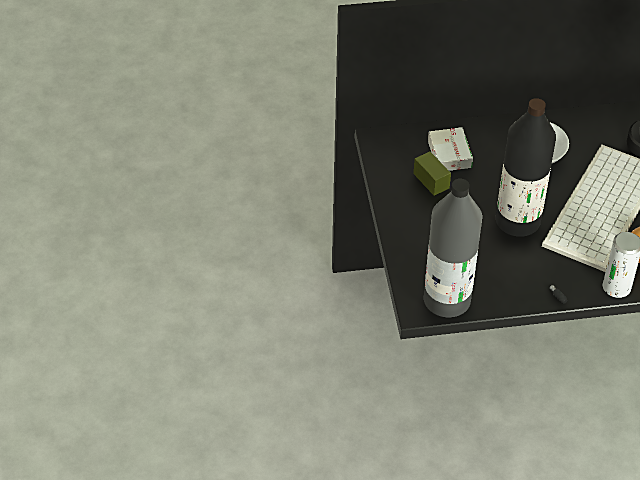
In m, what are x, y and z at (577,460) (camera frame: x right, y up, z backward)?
(0.574, -0.491, -3.331)

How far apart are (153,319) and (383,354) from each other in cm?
55.7

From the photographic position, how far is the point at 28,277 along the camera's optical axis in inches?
144.04

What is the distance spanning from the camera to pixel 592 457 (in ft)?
10.947

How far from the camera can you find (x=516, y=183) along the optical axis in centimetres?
277.5

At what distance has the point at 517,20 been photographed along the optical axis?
3.131 metres

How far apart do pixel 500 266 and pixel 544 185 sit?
17.5cm

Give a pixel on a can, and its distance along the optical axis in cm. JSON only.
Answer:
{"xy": [622, 264], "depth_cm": 270.7}

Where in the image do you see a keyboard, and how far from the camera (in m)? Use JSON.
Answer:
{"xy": [598, 209], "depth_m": 2.905}

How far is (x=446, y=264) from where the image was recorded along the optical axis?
8.657ft

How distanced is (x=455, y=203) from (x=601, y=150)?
58.0 cm

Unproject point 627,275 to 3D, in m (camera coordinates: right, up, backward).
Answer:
(0.561, -0.065, -2.730)

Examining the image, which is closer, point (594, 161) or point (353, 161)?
point (594, 161)

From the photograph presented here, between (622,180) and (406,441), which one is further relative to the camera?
(406,441)

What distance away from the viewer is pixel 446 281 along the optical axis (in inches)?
105.24

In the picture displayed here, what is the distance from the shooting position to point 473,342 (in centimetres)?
354.2

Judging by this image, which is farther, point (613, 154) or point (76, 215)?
point (76, 215)

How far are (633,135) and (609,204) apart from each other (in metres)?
0.185

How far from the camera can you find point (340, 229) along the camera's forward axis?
3.556 metres
